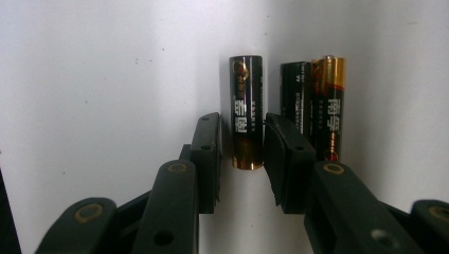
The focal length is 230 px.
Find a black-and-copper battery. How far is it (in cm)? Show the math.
Pixel: (245, 65)
Endpoints: (246, 56), (246, 168)
Size in pixels = 168 − 56 = 112 px
Physical size ≈ 4.2 cm
Distance from the camera = focal length × physical size / size in pixels = 230 × 4.2 / 112 = 8.6 cm
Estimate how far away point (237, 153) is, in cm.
9.0
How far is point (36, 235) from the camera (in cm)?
11.7
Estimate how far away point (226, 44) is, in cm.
10.4
